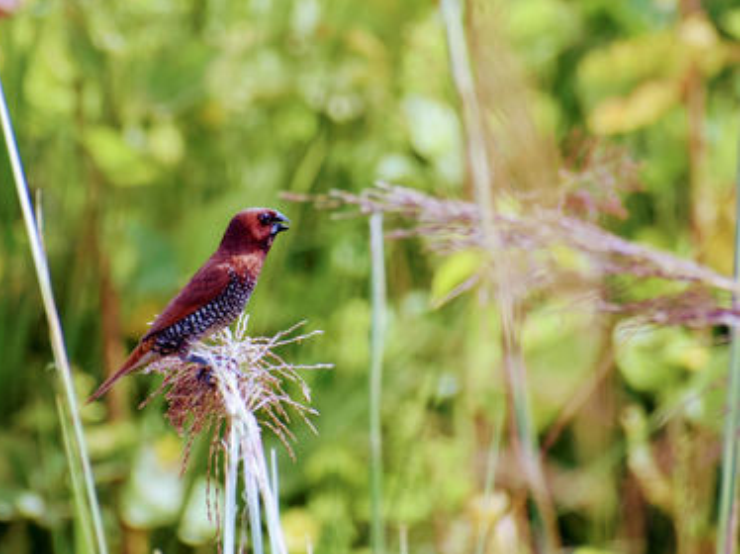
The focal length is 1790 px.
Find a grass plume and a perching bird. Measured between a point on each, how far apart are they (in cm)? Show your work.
Grass plume: at (240, 416), depth ≈ 71.1 cm
Perching bird: at (208, 291), depth ≈ 73.8 cm
Offset in the image plane ≈ 5.1 cm
Depth offset = 73.8 - 71.1 = 2.7 cm
Straight-line distance = √(offset in the image plane² + depth offset²) = √(5.1² + 2.7²) = 5.8 cm
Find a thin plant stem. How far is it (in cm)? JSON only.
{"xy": [376, 378], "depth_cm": 84.1}
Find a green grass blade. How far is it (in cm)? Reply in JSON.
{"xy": [40, 264], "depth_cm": 71.7}
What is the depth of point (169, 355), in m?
0.755
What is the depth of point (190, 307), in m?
0.740
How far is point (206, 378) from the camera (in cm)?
75.0
